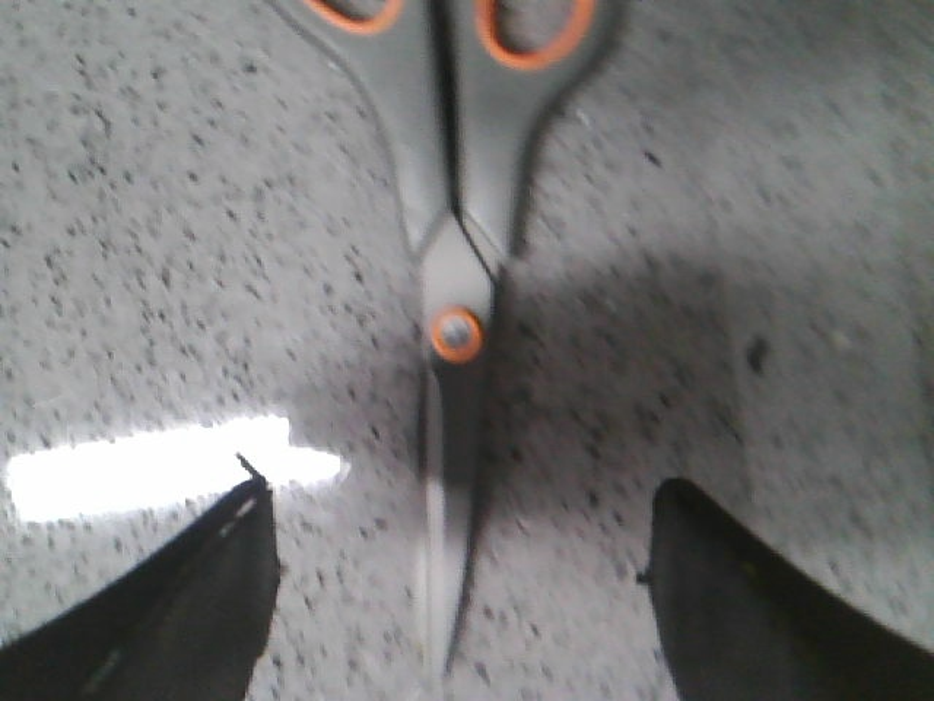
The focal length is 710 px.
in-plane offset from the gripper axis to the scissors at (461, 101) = 0.002 m to the left and 0.064 m up
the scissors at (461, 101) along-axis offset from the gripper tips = 0.058 m
